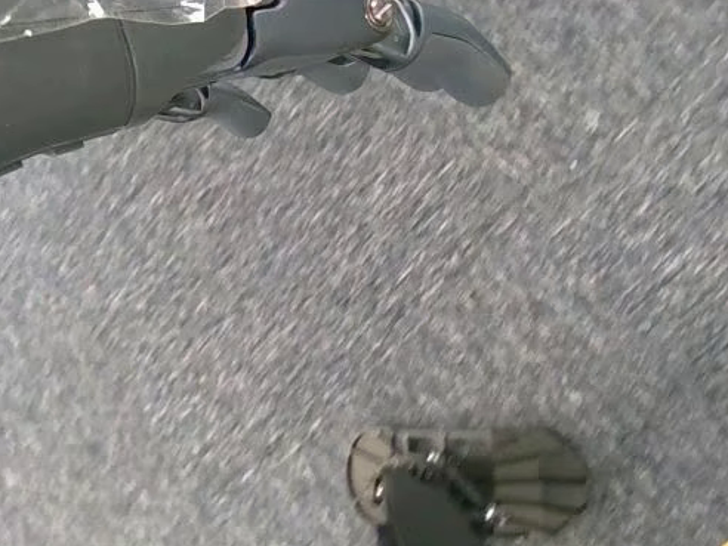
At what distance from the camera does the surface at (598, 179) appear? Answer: 43.5 centimetres.
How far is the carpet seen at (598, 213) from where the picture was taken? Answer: 43.5 centimetres.
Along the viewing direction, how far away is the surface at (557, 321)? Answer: 44.6 centimetres.
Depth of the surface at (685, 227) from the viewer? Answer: 41.8 centimetres.
